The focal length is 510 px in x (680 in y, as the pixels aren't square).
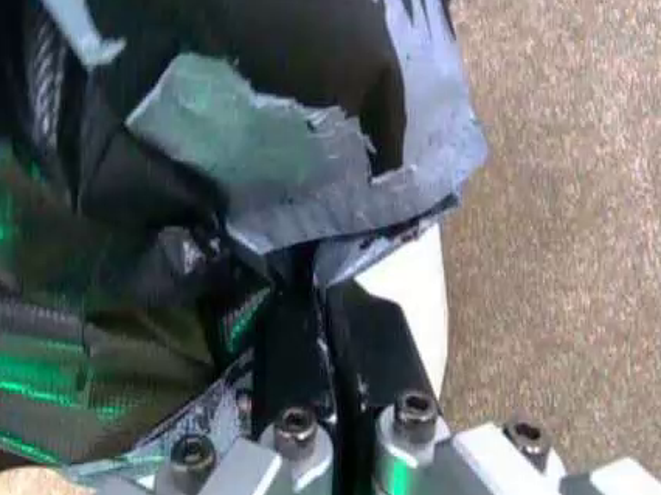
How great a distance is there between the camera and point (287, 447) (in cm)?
8.5

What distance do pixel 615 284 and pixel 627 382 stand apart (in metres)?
0.047

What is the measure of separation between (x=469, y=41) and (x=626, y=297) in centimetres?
20.2

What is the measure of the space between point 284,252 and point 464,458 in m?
0.059

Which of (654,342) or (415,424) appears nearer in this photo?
(415,424)

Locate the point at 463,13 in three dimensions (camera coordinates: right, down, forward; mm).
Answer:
(110, -147, 453)

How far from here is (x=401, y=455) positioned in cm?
8.7

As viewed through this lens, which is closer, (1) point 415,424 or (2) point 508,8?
(1) point 415,424

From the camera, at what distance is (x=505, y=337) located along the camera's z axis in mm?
324

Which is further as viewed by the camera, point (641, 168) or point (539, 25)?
point (539, 25)

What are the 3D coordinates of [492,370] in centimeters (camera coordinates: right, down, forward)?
(9.7, 5.6, 31.7)

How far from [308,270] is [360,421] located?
0.039 meters

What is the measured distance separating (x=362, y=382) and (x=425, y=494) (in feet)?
0.066

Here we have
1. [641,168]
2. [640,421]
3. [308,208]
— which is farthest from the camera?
[641,168]

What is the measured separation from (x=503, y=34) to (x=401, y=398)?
386 millimetres

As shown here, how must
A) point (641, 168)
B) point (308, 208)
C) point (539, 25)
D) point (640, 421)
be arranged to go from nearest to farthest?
point (308, 208) → point (640, 421) → point (641, 168) → point (539, 25)

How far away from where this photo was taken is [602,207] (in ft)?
1.121

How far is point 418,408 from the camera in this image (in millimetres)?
95

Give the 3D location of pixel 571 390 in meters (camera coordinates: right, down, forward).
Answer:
(0.134, 0.061, 0.300)

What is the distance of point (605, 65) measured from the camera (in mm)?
386

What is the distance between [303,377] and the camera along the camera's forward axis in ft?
0.332

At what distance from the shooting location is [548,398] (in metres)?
0.301

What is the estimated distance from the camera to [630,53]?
1.262 feet
